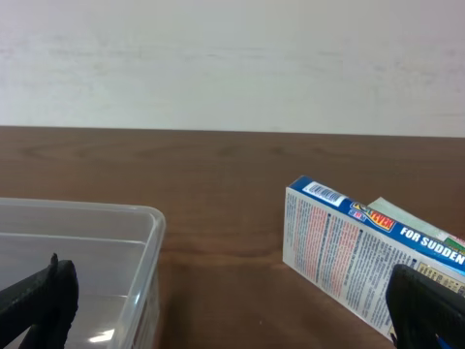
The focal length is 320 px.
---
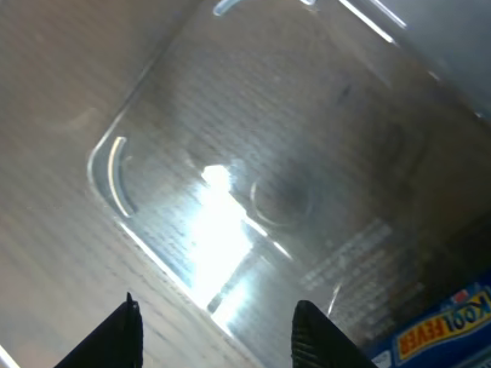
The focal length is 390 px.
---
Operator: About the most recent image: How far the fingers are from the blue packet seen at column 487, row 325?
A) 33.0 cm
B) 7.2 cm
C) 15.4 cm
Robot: B)
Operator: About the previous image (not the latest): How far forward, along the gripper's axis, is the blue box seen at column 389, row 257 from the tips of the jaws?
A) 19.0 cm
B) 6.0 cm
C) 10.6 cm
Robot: C)
